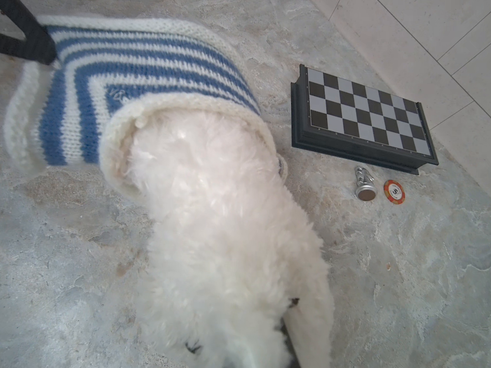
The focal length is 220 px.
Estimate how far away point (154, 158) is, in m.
0.095
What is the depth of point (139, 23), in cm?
13.6
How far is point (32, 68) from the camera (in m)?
0.135
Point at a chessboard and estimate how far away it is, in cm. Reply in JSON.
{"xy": [350, 121], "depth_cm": 34.7}
